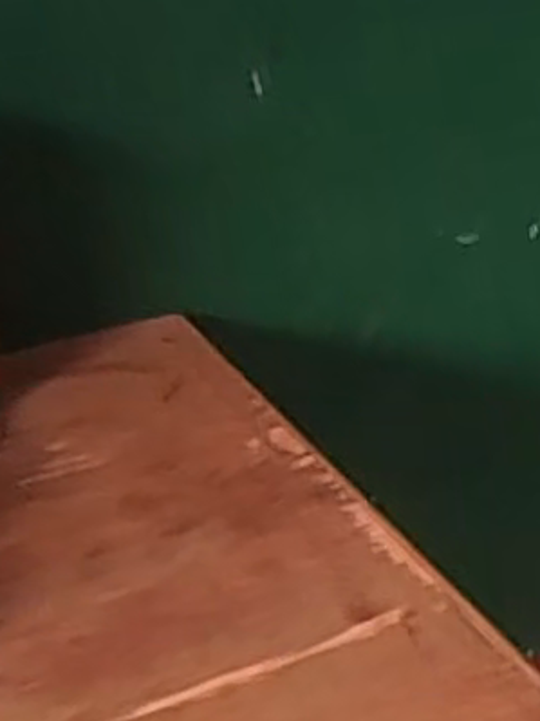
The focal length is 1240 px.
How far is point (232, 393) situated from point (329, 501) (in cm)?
13.9

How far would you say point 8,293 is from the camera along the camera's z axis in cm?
96.4

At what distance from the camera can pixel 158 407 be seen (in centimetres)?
86.1

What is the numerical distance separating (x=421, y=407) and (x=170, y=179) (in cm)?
35.3

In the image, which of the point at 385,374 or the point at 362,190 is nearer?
the point at 362,190

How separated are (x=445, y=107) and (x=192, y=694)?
1.879 feet

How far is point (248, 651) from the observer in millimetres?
651

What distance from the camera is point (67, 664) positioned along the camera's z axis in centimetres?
63.9

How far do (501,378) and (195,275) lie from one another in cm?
34.3

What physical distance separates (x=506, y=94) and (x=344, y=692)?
0.59 meters

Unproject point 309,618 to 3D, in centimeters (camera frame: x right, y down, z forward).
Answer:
(2.2, 14.1, 67.2)

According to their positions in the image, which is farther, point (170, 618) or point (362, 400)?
point (362, 400)

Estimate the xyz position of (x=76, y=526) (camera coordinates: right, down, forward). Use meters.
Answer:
(-0.117, 0.100, 0.744)

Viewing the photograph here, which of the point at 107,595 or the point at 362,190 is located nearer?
the point at 107,595

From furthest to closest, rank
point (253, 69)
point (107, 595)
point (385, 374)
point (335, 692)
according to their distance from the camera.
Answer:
point (385, 374) → point (253, 69) → point (107, 595) → point (335, 692)

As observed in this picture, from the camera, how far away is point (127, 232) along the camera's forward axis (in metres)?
0.98

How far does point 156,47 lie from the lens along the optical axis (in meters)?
0.91

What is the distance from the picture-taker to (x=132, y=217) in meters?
0.97

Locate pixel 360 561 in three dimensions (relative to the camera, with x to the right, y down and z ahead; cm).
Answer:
(5.3, 11.7, 71.7)

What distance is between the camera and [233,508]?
76.0 centimetres

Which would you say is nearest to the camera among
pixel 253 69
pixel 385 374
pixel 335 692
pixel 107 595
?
pixel 335 692

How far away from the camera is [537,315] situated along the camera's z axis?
1.18 meters

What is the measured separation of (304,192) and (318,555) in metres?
0.38
